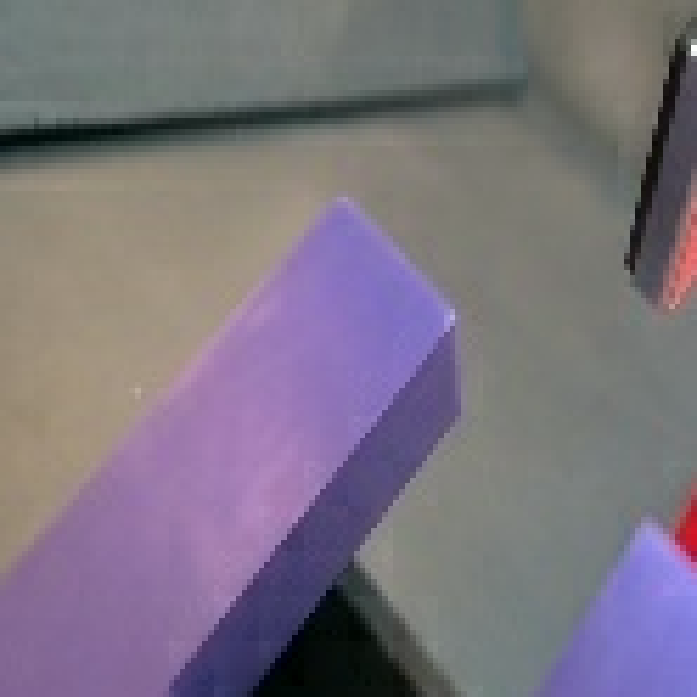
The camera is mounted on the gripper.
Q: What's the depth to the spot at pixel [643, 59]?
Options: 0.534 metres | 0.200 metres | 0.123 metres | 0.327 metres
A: 0.534 metres
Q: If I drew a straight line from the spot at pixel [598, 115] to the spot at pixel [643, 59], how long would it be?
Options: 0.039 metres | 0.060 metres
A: 0.039 metres
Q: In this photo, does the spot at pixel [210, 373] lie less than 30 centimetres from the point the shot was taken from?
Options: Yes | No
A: Yes
